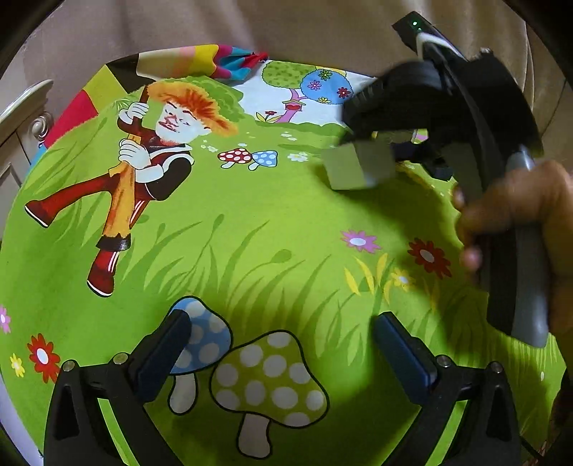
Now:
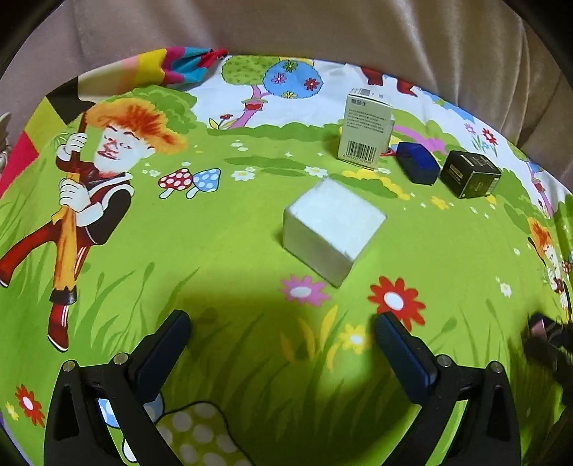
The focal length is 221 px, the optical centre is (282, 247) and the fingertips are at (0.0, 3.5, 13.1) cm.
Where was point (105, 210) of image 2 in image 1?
[166, 172]
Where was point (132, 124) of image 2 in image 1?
[190, 105]
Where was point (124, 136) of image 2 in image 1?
[183, 113]
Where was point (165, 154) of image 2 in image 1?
[220, 135]
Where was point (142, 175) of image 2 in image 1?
[201, 149]
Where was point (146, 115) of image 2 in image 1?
[201, 100]
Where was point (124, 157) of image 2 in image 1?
[183, 131]
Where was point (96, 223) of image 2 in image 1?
[156, 182]
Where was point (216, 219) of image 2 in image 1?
[280, 186]
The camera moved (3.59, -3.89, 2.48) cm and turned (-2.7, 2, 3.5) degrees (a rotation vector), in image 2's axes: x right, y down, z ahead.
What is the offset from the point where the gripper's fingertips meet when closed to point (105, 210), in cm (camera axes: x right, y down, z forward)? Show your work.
Match in image 1: (166, 172)
Lens distortion: too large to triangulate
Estimated depth ~ 14.6 cm
Right of the camera ~ -15.5 cm
Down from the camera ~ -3.3 cm
From the fingertips = (right, down, depth) - fingertips = (-15.5, -3.3, 14.6) - (0.0, 3.5, 13.1) = (-15.5, -6.8, 1.5) cm
Between the fingers? no
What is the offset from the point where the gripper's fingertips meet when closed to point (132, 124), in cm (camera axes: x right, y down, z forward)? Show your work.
Match in image 1: (190, 105)
Lens distortion: too large to triangulate
Estimated depth ~ 17.5 cm
Right of the camera ~ -16.7 cm
Down from the camera ~ -13.7 cm
From the fingertips = (right, down, depth) - fingertips = (-16.7, -13.7, 17.5) - (0.0, 3.5, 13.1) = (-16.7, -17.2, 4.4) cm
Between the fingers? no
